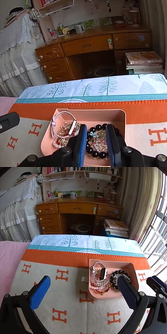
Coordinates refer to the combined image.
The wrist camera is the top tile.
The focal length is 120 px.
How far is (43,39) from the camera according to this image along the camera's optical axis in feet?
4.554

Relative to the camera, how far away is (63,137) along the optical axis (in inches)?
9.27

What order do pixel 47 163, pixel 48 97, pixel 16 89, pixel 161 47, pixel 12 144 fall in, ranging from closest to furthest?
pixel 47 163 → pixel 12 144 → pixel 48 97 → pixel 161 47 → pixel 16 89

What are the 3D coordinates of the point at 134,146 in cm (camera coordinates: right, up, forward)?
(10.5, -13.1, 19.5)

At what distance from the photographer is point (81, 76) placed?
1422mm

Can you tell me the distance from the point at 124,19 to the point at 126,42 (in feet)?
1.562

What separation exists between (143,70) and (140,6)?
0.801m

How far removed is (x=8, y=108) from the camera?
0.717m

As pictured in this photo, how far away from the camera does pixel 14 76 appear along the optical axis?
1350 millimetres

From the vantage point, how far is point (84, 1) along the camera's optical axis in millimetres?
1194

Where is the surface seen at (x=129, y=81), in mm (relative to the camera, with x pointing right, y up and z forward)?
(163, 9, 381)

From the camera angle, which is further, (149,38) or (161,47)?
(149,38)

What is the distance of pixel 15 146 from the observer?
10.95 inches

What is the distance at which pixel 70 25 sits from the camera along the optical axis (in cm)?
142.5

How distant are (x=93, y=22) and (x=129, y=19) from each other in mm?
471

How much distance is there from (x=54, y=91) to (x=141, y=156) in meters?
0.430

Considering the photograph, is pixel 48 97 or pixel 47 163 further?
pixel 48 97
